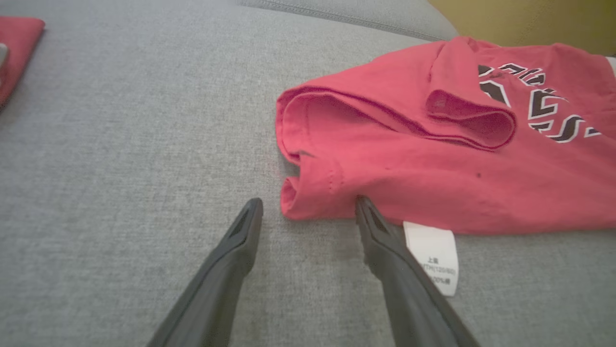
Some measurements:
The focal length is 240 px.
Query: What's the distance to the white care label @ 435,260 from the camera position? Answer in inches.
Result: 4.2 inches from the camera.
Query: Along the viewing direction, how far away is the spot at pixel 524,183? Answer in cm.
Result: Approximately 13.9 centimetres.
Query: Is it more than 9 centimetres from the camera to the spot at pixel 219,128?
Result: yes
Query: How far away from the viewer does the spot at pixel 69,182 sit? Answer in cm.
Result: Around 9.9 centimetres.
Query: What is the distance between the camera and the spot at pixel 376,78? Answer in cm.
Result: About 16.5 centimetres.
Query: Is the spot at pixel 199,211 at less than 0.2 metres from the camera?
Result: yes
